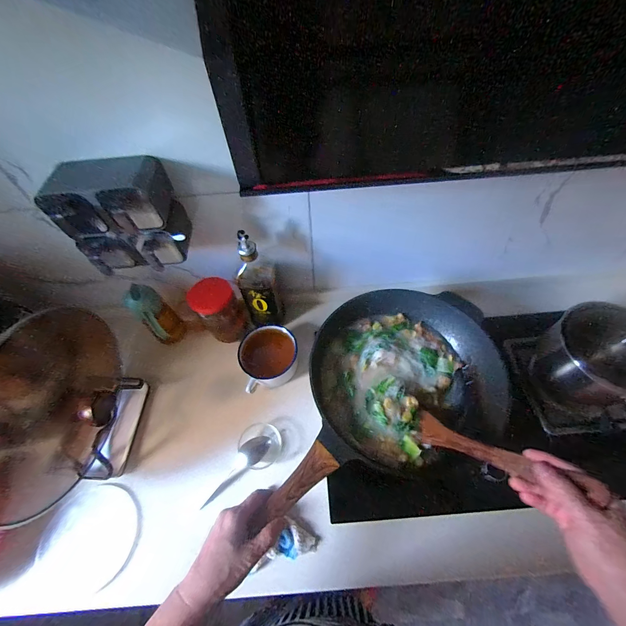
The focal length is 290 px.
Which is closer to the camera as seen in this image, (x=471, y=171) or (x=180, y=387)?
(x=471, y=171)

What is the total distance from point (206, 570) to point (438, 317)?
22.20 inches

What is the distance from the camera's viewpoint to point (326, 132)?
0.43 m

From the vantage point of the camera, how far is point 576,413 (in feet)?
1.93

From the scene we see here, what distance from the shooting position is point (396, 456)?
18.82 inches

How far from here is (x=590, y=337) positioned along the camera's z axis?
0.58m

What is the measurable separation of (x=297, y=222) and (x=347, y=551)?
63.7cm

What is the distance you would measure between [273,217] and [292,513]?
0.56m

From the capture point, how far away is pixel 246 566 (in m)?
0.35

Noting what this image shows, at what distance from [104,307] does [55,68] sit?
0.37 metres

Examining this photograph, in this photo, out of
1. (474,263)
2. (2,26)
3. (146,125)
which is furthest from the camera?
(474,263)

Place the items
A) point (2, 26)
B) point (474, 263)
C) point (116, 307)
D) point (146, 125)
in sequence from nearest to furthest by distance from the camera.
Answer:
1. point (2, 26)
2. point (146, 125)
3. point (116, 307)
4. point (474, 263)

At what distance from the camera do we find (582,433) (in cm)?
57.6

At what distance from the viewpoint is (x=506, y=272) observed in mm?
791

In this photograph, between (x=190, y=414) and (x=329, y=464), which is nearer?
(x=329, y=464)

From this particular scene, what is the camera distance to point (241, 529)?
36.8 cm

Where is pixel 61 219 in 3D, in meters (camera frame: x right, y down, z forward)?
(-0.364, -0.136, 0.419)

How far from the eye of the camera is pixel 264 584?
49.0 centimetres

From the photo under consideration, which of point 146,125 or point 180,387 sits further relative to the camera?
point 180,387

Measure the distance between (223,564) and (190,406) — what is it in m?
0.40

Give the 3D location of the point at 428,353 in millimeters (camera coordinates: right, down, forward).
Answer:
(239, 84, 600)

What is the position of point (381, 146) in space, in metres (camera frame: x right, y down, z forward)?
(0.107, -0.259, 0.450)

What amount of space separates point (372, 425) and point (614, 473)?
457mm
